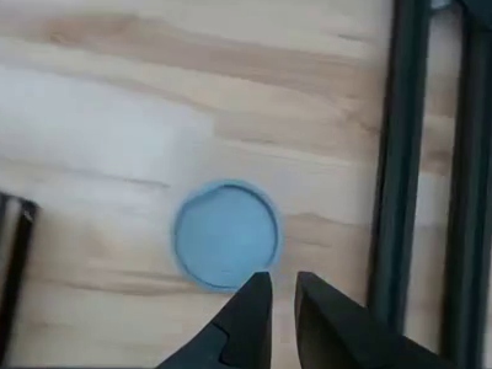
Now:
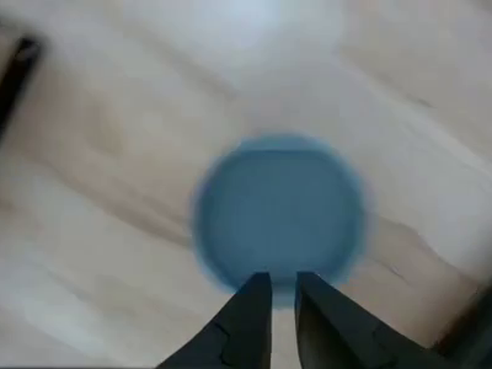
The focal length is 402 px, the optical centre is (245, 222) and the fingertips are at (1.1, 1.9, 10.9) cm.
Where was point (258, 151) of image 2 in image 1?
[195, 200]
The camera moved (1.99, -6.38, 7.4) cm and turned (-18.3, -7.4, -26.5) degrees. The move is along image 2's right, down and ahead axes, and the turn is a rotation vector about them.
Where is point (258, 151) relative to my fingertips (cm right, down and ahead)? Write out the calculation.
Match in image 1: (195, 200)
Lens distortion: small
Without the rotation = (195, 200) rotated by (18.3, 7.4, 26.5) degrees = (291, 59)
Disparity in y = 59 - 151 = -92 px
Pixels from centre = 59 - 222 = -163 px
Depth = (focal length * move down - pixels from centre * move ahead) / disparity = (402 * (-6.38) - (-163) * 7.4) / (-92) = (-2564.76 - (-1206.2)) / (-92) = -1358.56 / (-92) = 14.8 cm
Right of the camera = (x - centre x) * depth / focal length = (258 - 245) * 14.8 / 402 = 0.5 cm
Down from the camera = (y - centre y) * depth / focal length = (151 - 222) * 14.8 / 402 = -2.6 cm
From the fingertips = (right, down, depth) - fingertips = (0.5, -2.6, 14.8) - (1.1, 1.9, 10.9) = (-0.6, -4.5, 3.9) cm
Between the fingers? no
